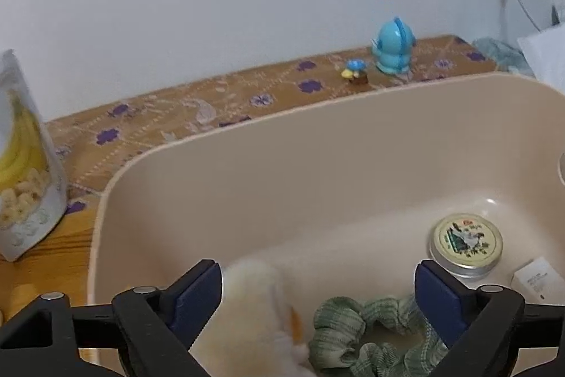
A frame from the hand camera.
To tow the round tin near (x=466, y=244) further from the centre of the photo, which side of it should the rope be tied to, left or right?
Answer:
right
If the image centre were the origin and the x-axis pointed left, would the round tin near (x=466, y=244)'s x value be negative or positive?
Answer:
negative
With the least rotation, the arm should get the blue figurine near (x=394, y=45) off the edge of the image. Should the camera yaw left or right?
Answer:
left
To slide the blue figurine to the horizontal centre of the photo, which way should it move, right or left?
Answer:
left
